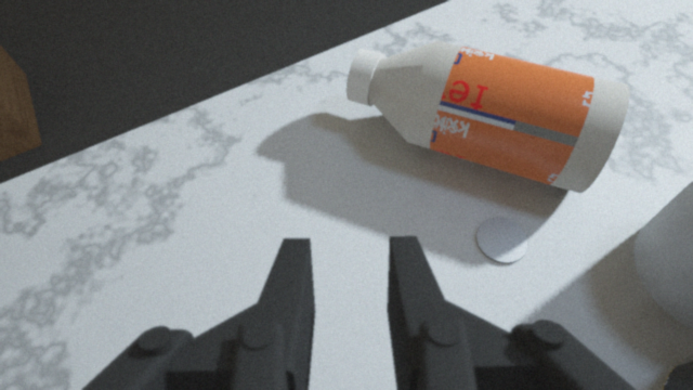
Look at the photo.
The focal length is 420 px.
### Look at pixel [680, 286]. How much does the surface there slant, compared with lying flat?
88 deg.

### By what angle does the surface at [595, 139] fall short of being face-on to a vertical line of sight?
46 deg.

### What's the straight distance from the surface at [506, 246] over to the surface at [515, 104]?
6.9 centimeters.

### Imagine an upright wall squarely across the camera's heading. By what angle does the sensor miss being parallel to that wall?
57 deg.

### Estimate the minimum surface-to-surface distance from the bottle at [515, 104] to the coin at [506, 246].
2.4 centimeters.

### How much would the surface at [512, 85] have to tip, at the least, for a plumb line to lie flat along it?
73 deg.

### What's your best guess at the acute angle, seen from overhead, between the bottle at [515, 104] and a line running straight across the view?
24 deg.

